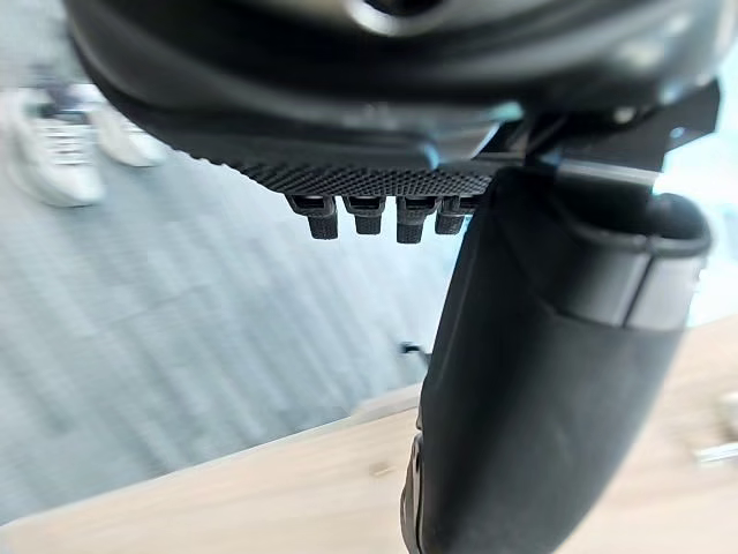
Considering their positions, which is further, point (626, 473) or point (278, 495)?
point (278, 495)

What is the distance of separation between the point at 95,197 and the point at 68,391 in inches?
14.79

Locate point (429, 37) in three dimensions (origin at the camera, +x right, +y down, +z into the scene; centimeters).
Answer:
(0.5, -2.9, 4.0)

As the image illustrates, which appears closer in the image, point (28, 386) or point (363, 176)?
point (363, 176)

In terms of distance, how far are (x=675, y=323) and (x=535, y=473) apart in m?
0.030

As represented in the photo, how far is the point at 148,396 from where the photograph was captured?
64.7cm

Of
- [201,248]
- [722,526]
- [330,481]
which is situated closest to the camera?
[722,526]

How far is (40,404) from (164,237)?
1.347 feet

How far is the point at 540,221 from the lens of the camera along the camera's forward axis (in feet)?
0.153

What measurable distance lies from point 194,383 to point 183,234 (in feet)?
1.208

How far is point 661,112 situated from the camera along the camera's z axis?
4.5 cm

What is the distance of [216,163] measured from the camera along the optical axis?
62 millimetres

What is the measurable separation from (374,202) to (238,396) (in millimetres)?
828

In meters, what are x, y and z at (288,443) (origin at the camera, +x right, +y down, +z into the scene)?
(-0.064, 0.100, 0.229)

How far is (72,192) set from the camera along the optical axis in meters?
0.640

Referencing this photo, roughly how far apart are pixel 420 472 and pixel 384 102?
6.8 centimetres

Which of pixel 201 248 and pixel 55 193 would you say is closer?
pixel 55 193

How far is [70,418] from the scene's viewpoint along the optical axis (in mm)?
543

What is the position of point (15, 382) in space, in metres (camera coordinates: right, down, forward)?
(-0.549, 0.134, 0.501)

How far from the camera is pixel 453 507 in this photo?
6.1 cm

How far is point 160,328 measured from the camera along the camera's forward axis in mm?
712

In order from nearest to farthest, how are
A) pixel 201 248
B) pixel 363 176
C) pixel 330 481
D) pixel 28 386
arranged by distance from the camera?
pixel 363 176, pixel 330 481, pixel 28 386, pixel 201 248

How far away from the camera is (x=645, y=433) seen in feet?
0.482
